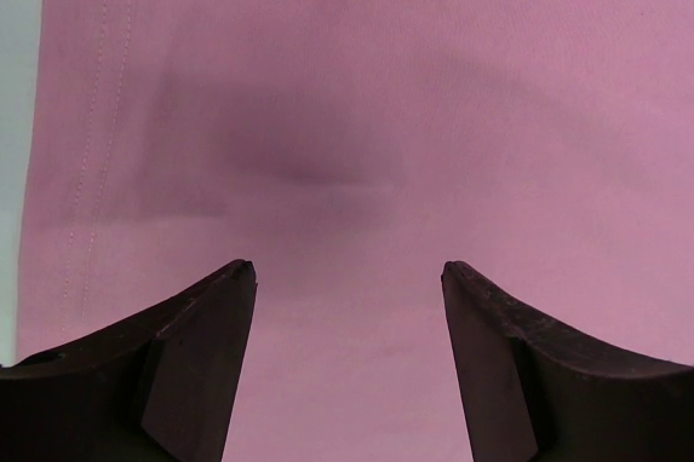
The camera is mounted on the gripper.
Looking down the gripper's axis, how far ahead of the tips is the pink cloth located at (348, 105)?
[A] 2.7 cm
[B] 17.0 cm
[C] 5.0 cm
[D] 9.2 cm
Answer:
[C]
